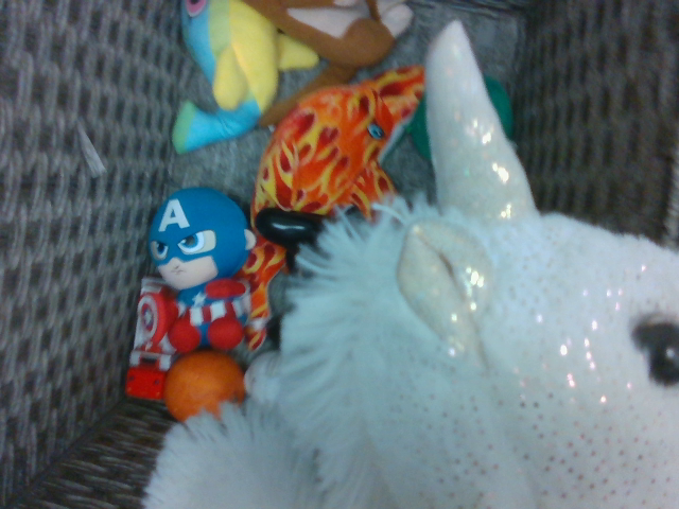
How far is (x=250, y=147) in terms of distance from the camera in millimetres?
496

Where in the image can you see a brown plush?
[341, 32]

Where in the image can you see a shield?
[155,317]

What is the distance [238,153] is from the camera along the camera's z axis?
49.7 cm

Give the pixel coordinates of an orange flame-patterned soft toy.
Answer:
(329,147)

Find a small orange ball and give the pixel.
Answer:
[205, 383]

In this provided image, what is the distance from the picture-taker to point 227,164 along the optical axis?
1.637 feet

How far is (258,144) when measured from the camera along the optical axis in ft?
1.626
